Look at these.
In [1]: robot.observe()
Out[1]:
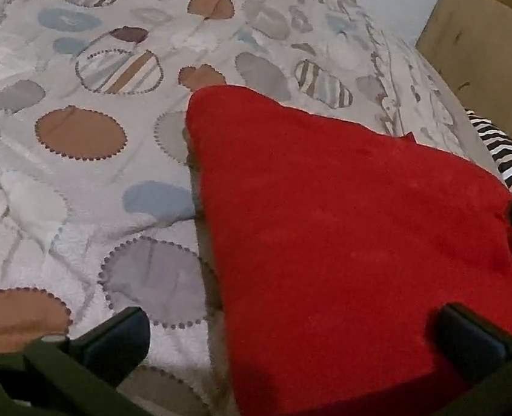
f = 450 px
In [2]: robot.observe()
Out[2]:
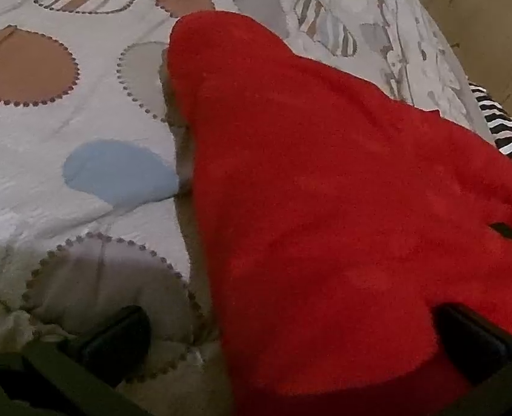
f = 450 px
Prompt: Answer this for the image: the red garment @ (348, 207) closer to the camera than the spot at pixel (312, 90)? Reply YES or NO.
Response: YES.

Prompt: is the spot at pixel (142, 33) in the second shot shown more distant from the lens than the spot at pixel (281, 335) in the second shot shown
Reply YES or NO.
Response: YES.

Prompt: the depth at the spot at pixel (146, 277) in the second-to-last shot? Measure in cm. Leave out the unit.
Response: 22.4

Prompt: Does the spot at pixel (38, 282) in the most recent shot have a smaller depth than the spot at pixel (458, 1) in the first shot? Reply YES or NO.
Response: YES.

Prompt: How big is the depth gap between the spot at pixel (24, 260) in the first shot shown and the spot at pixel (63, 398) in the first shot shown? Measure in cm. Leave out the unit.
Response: 12.5

